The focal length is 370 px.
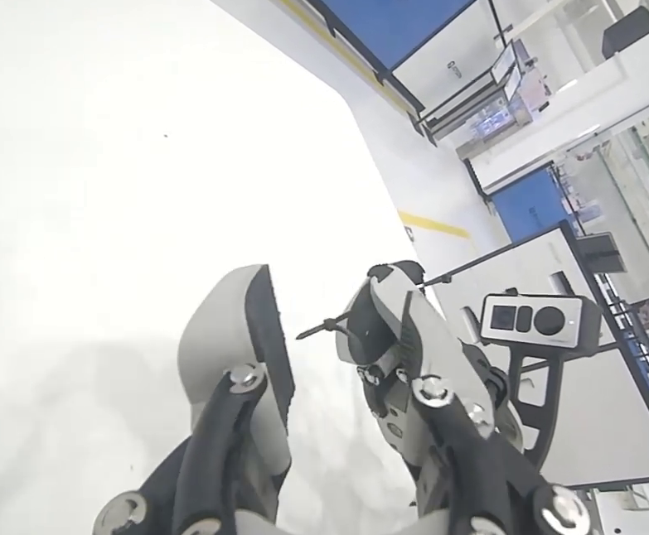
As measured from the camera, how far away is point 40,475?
0.156 meters

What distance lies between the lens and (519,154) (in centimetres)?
314.2

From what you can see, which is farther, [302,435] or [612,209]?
[612,209]

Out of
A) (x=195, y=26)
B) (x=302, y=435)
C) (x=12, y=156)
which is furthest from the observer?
(x=195, y=26)

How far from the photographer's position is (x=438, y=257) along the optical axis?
236.3 centimetres

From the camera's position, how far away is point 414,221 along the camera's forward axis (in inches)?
91.64

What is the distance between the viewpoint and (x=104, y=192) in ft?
0.743

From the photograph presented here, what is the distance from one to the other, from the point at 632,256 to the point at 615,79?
1898 mm

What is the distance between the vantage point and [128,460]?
0.184m

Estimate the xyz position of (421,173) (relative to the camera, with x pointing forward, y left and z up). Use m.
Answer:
(2.800, -0.749, 0.707)

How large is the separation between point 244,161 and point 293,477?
0.271 meters

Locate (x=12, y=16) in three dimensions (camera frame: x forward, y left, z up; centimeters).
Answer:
(22.1, 17.8, 14.4)

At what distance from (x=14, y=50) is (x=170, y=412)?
22.0cm

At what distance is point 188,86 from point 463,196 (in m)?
3.303

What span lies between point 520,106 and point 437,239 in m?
1.621

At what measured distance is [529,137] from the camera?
10.129 feet

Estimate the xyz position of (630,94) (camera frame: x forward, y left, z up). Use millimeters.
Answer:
(2532, -2136, 1196)

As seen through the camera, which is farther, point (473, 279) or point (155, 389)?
point (473, 279)

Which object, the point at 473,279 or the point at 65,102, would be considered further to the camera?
the point at 473,279

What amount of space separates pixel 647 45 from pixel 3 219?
11.764 ft

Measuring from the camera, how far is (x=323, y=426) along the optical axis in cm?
30.1

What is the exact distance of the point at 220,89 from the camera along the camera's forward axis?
0.361 m

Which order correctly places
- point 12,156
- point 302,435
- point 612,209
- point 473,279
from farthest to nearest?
point 612,209 → point 473,279 → point 302,435 → point 12,156
